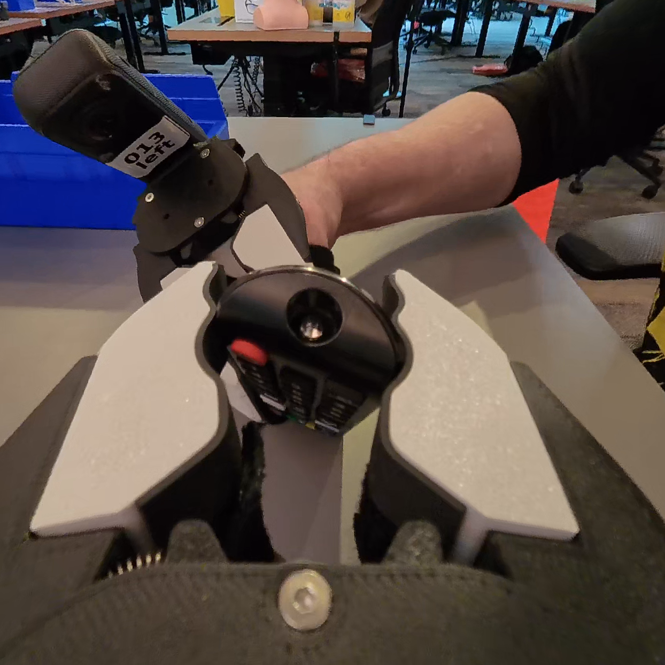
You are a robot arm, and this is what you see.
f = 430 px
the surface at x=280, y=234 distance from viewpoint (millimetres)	204
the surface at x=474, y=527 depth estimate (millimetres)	64
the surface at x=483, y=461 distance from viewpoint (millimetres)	72
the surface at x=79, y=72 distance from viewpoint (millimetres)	151
